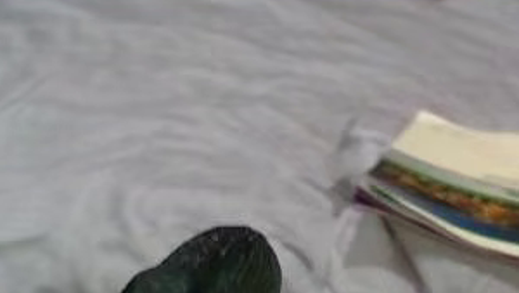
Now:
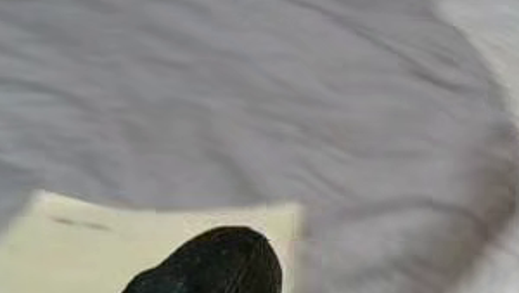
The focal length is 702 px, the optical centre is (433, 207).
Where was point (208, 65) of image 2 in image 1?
[505, 58]
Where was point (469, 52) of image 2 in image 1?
out of view
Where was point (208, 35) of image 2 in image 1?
[502, 40]
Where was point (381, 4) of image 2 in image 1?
out of view
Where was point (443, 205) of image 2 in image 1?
out of view
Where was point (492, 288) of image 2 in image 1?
out of view
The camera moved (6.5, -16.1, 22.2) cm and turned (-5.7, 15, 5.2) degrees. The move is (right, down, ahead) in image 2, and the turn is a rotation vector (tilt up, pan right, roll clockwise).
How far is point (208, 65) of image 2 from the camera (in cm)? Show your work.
In image 1: (505, 58)
Lens distortion: small
With the camera's turn undone = (505, 58) rotated by (5.7, -15, -5.2) degrees = (302, -17)
Disparity in x = 302 − 208 = 94 px
Pixels from centre = 302 − 433 = -131 px
Depth = (focal length × move right − pixels from centre × move ahead) / disparity = (702 × 6.5 − (-131) × 22.2) / 94 = (4563 − (-2908.2)) / 94 = 7471.2 / 94 = 79.5 cm
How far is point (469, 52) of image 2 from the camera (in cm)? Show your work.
In image 1: out of view, so can't triangulate
Estimated depth ≈ 82.5 cm
